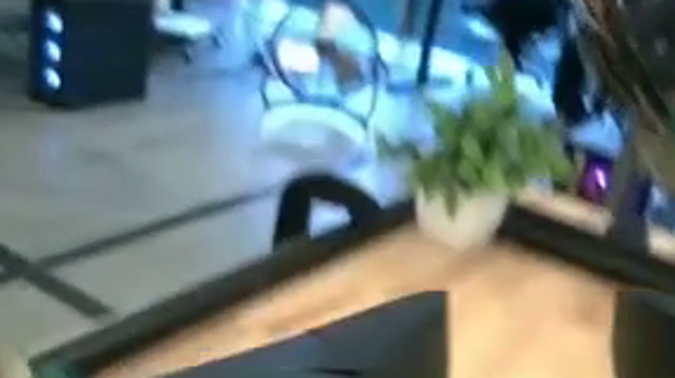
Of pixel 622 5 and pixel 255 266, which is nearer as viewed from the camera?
pixel 622 5

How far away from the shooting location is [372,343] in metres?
0.08

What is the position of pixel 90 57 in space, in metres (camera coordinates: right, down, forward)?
(-1.089, -0.592, 3.666)

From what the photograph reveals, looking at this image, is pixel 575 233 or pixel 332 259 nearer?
pixel 332 259

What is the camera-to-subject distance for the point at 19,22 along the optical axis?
410.1cm

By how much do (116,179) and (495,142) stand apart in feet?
8.31

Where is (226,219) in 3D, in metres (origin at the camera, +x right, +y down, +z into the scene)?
(-0.380, 0.111, 2.830)

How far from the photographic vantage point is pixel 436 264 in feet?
2.25

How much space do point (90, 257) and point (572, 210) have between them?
1.92 metres

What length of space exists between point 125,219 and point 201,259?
1.189 ft

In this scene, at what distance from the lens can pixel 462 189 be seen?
0.66m

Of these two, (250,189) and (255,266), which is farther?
(250,189)

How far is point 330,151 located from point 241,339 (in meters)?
3.15

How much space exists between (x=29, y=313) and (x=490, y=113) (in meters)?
1.78

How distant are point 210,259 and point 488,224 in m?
1.90

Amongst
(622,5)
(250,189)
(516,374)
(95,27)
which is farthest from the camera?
(95,27)

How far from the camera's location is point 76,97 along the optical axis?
3.68 metres

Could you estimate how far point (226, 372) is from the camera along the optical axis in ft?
0.23

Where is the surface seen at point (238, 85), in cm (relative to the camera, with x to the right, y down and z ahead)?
(-53.5, -58.3, 446.7)

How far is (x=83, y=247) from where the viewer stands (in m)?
2.49

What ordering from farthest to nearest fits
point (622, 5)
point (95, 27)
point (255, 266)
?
point (95, 27) > point (255, 266) > point (622, 5)

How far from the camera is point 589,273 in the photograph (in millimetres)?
706

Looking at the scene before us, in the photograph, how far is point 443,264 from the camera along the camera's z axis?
2.254ft
